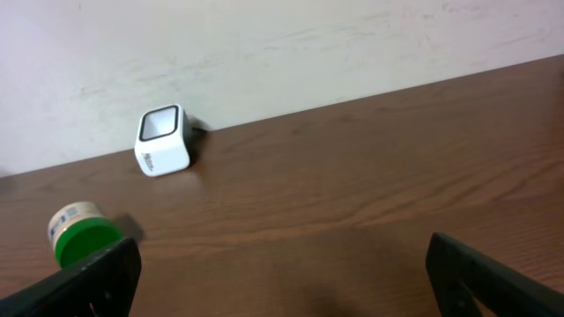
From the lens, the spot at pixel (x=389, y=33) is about 0.527 metres away.
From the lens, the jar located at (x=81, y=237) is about 0.308 metres away.
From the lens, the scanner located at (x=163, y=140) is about 0.478 metres away.
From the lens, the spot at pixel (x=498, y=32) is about 0.534 metres away.
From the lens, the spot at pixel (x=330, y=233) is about 0.315 metres away.
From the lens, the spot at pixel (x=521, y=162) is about 0.339 metres away.
